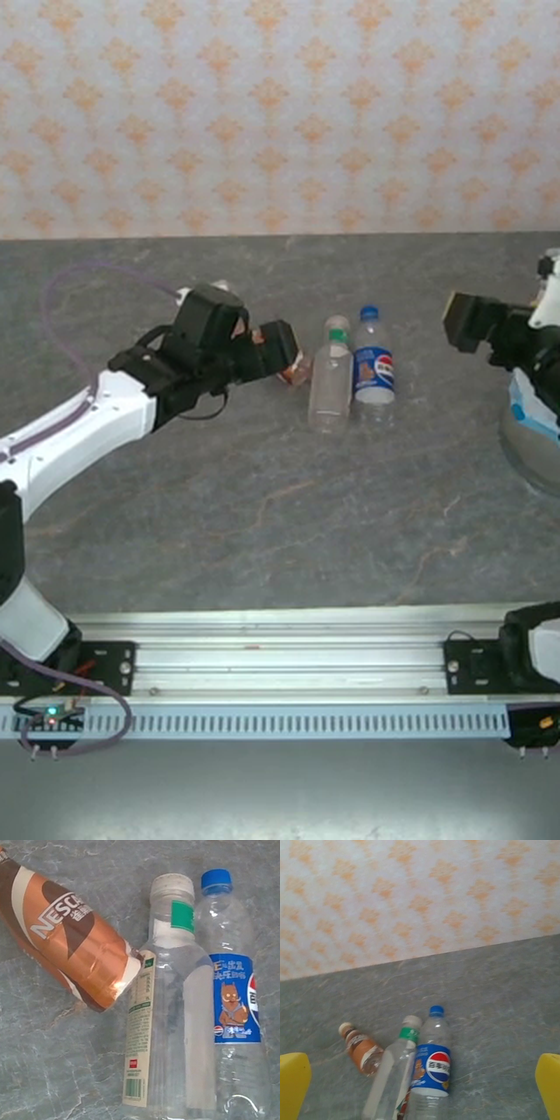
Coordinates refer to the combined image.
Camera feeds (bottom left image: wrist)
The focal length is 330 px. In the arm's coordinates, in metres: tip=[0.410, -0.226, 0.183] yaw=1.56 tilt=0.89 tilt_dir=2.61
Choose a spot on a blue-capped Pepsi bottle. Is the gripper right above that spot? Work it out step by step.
Blue-capped Pepsi bottle: pixel (231, 1010)
Where the gripper would land: (10, 1068)
Error right in the image: about 0.164 m
Error up in the image: about 0.044 m
Image right, in the arm's axes = (cos(yaw), sin(yaw)) = (cos(1.56), sin(1.56)) = (0.011, 1.000)
Image up, in the arm's axes = (-sin(yaw), cos(yaw)) = (-1.000, 0.011)
Move = error right * image right + error up * image up = 0.164 * (0.011, 1.000) + 0.044 * (-1.000, 0.011) = (-0.042, 0.164) m
Goal = tip + move = (0.410, -0.226) + (-0.042, 0.164) = (0.368, -0.062) m
Distance to move = sqrt((-0.042)^2 + 0.164^2) = 0.169 m
Lined up (within 0.02 m)? 0.169 >= 0.02, so no
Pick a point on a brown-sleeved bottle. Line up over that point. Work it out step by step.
Brown-sleeved bottle: pixel (52, 931)
Where the gripper would land: (10, 1068)
Error right in the image: about 0.007 m
Error up in the image: about 0.086 m
Image right, in the arm's axes = (cos(yaw), sin(yaw)) = (cos(1.56), sin(1.56)) = (0.011, 1.000)
Image up, in the arm's axes = (-sin(yaw), cos(yaw)) = (-1.000, 0.011)
Move = error right * image right + error up * image up = 0.007 * (0.011, 1.000) + 0.086 * (-1.000, 0.011) = (-0.086, 0.008) m
Goal = tip + move = (0.410, -0.226) + (-0.086, 0.008) = (0.324, -0.218) m
Distance to move = sqrt((-0.086)^2 + 0.008^2) = 0.086 m
Lined up before the move (within 0.02 m)? 0.086 >= 0.02, so no
